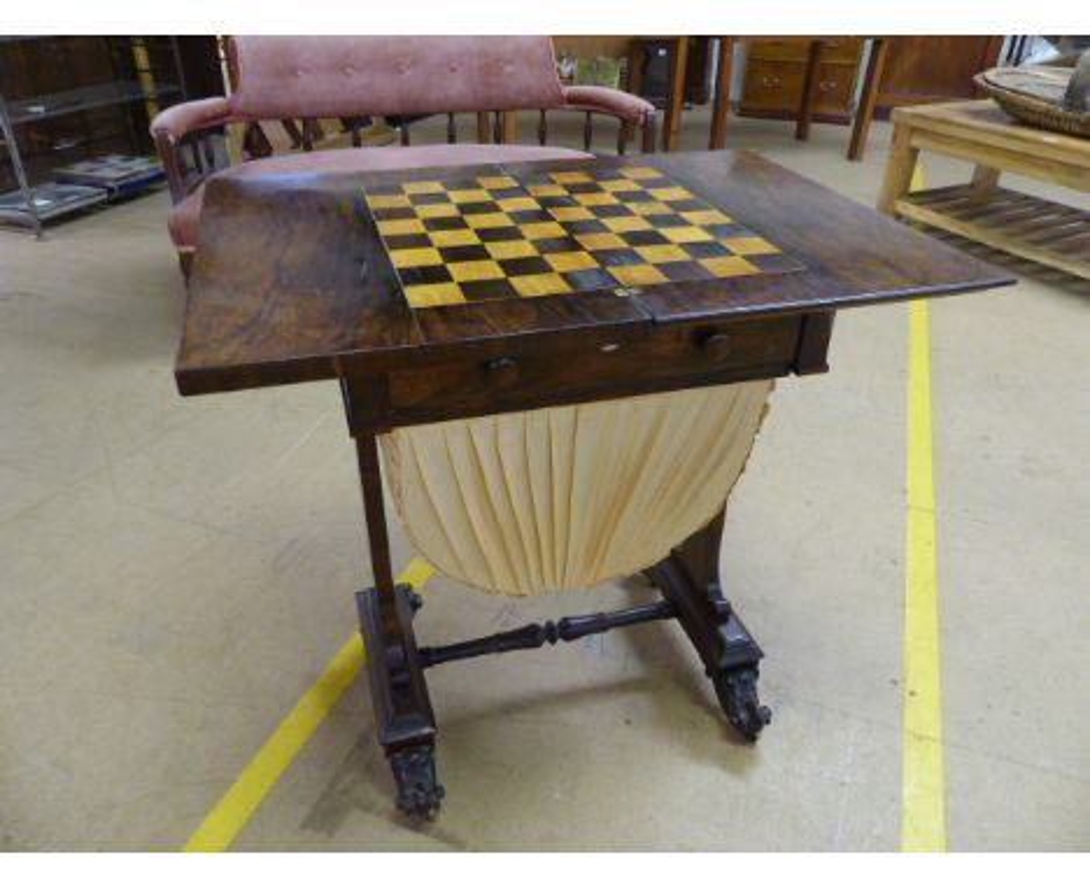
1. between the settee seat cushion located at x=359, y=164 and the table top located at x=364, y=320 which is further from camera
settee seat cushion
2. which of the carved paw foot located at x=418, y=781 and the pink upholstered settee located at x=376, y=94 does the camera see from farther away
pink upholstered settee
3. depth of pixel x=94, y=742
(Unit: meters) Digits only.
1.5
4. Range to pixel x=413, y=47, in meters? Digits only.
2.6
